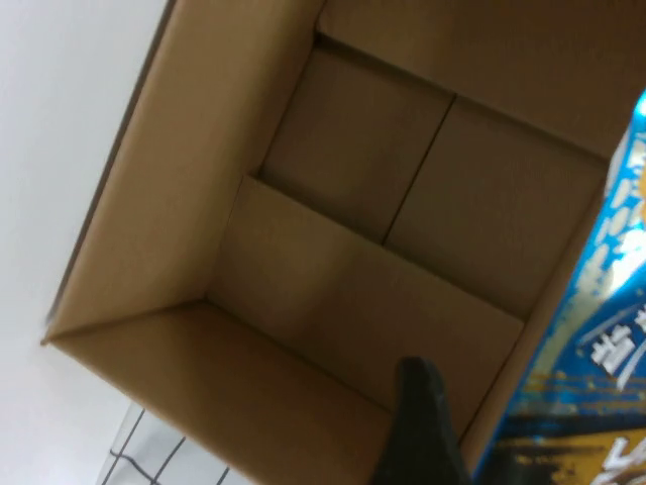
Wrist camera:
At what distance from the camera does the empty box at (333,252) appear?
A) 19 cm B) 79 cm C) 39 cm D) 160 cm
C)
Checking: how far is the point at (344,343) from the empty box at (333,252)?
A) 12 cm B) 6 cm
B)
Quick sanity check: the point at (583,34) more than 50 cm out from the camera?
A) No B) Yes
A)
I'd like the distance from the camera to the point at (352,32).
A) 21 cm B) 38 cm
B)
What's the depth to the point at (318,65)?
A) 67 cm B) 40 cm C) 24 cm
B)
